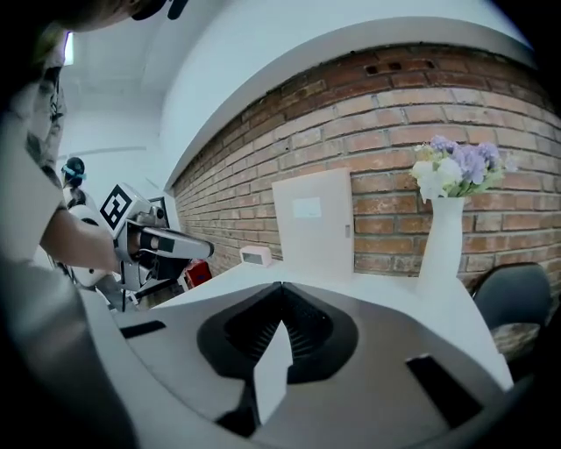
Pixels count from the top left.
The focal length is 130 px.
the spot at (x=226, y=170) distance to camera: 28.2 inches
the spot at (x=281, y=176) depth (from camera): 19.7 inches
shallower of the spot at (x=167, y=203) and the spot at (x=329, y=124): The spot at (x=329, y=124)
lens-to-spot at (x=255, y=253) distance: 21.0 inches
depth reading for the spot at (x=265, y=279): 17.7 inches
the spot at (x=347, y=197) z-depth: 12.3 inches
